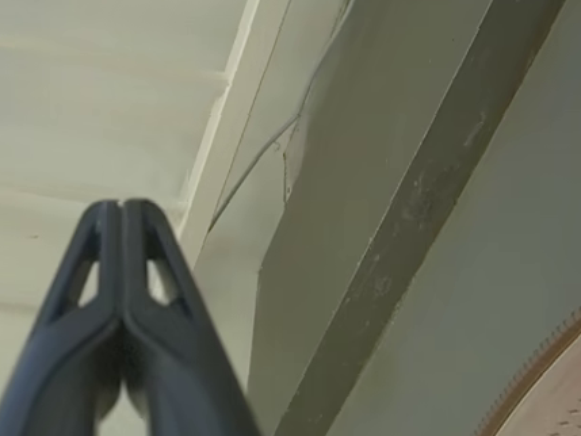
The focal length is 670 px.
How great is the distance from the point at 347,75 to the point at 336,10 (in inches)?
4.90

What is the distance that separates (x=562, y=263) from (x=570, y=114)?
0.450 feet

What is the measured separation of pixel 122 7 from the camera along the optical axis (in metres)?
0.97

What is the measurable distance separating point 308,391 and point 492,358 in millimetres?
295

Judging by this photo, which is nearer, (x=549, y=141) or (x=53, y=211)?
(x=549, y=141)

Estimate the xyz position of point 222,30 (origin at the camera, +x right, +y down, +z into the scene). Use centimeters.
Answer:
(-10.0, -29.2, 102.3)

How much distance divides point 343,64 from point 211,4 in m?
0.22

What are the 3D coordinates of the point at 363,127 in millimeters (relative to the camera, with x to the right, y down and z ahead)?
(89, -116, 894)

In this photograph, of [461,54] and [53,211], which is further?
[53,211]

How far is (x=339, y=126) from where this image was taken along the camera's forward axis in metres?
0.95

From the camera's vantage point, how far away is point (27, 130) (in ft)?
3.23

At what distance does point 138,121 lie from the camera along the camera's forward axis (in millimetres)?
1039

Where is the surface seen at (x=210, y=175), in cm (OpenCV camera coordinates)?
(-10.4, -5.7, 88.6)

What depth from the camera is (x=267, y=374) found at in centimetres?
104.9

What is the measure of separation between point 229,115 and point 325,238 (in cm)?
22.0

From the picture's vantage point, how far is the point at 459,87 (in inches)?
29.29

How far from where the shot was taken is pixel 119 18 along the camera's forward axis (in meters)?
0.98

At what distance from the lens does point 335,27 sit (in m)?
1.01

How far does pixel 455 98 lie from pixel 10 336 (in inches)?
27.02

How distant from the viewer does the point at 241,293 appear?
1.13 m
